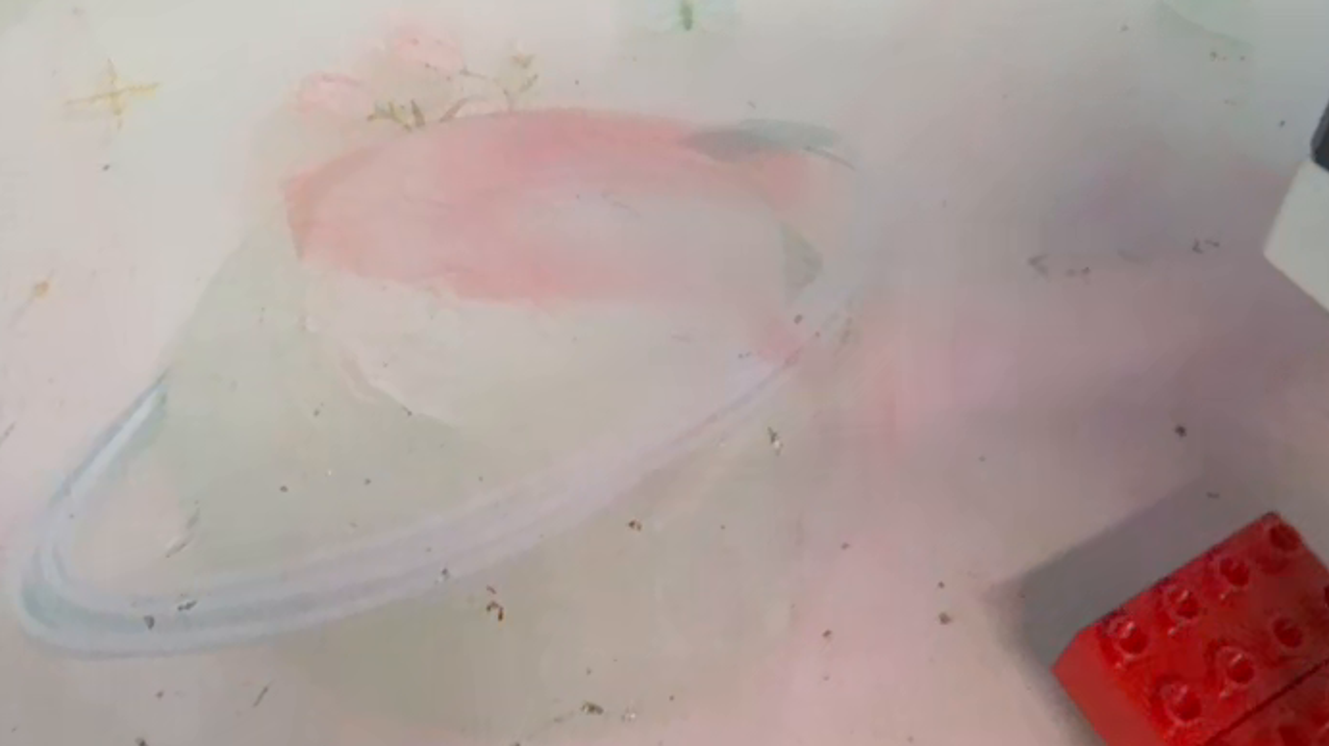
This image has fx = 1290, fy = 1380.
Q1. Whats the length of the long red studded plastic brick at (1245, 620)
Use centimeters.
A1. Probably 6.5 cm.

